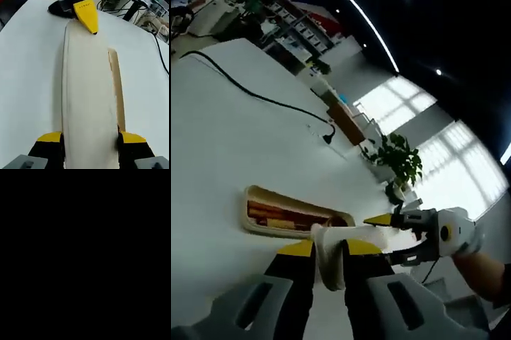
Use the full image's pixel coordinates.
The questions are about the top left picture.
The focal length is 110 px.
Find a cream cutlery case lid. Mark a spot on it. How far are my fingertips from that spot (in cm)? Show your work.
Where the fingertips would meet: at (98, 128), depth: about 12.8 cm
Cream cutlery case lid: at (89, 118), depth: about 10.3 cm
Forward = object depth - fingertip depth = 10.3 - 12.8 = -2.5 cm
Right of the fingertips: about -1.2 cm
Down from the fingertips: about -2.2 cm
Distance = sqrt(forward^2 + right^2 + down^2) = sqrt((-2.5)^2 + (-1.2)^2 + (-2.2)^2) = 3.5 cm
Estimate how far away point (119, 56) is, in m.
0.279
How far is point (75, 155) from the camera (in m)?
0.087
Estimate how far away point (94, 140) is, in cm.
9.6
